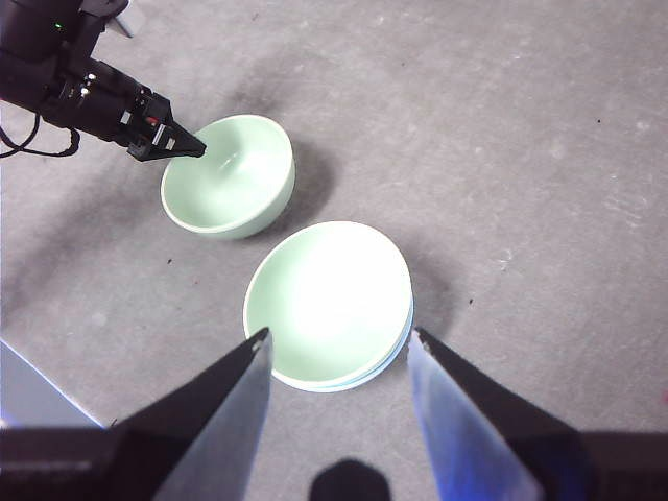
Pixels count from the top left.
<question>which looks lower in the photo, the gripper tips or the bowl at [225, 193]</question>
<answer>the gripper tips</answer>
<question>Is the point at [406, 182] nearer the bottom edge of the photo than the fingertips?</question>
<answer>no</answer>
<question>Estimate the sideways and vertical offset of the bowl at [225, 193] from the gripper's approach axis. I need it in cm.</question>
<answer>12.3 cm left, then 5.4 cm down</answer>
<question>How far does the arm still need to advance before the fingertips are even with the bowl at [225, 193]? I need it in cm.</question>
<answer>37.3 cm</answer>
